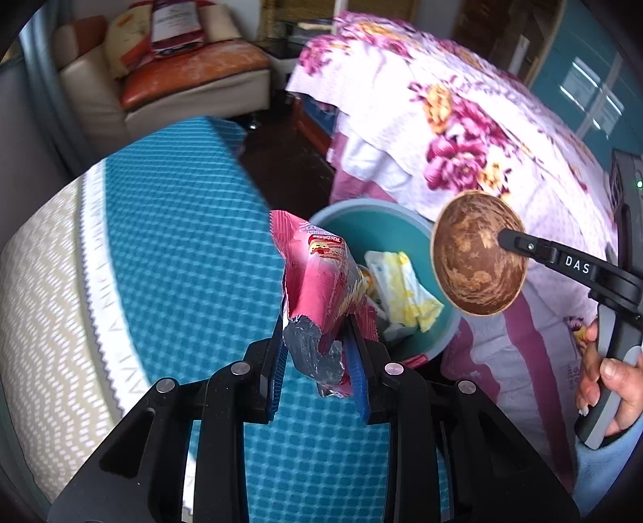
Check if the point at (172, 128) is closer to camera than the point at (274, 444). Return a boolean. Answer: False
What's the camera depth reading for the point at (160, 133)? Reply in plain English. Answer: From the viewpoint of this photo, the point at (160, 133) is 31.2cm away.
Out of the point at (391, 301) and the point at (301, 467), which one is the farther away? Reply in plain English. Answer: Between the point at (391, 301) and the point at (301, 467), the more distant from the lens is the point at (391, 301).
